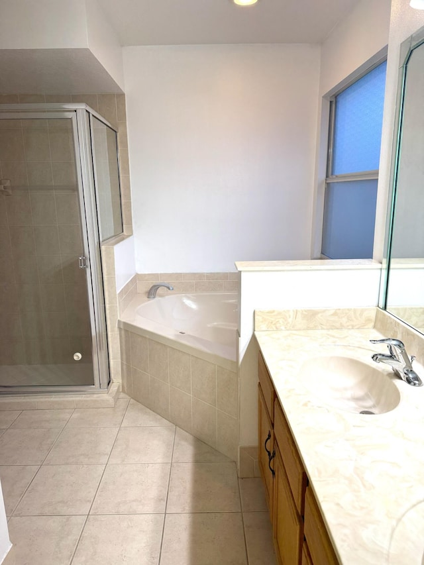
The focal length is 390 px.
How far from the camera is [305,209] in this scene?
10.9 ft

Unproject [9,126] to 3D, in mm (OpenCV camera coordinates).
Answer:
(-1346, -1040, 2566)

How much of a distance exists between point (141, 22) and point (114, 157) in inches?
37.6

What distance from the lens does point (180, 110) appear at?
10.3 ft

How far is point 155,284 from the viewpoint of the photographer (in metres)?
3.33

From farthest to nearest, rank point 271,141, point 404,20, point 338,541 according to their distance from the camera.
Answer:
point 271,141, point 404,20, point 338,541

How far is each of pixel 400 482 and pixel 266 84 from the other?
9.94 feet

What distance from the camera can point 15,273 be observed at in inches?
115

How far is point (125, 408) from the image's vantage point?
2680 millimetres

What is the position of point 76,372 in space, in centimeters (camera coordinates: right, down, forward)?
(-101, 67, 288)

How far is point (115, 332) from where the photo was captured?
110 inches

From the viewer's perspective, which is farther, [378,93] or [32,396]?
[32,396]

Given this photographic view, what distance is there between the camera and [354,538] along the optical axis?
0.71 m

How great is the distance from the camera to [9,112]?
8.01 ft

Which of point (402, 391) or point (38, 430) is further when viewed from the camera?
point (38, 430)

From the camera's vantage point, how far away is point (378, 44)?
2.07 metres

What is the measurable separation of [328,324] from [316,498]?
1051mm

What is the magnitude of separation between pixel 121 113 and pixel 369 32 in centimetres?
188

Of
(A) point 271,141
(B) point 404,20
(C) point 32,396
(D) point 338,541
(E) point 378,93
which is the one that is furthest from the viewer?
(A) point 271,141

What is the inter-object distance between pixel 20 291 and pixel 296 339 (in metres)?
2.26

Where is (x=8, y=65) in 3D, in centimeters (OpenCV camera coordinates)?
(-122, -130, 232)

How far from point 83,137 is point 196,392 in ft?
5.68

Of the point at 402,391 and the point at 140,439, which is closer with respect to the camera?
the point at 402,391
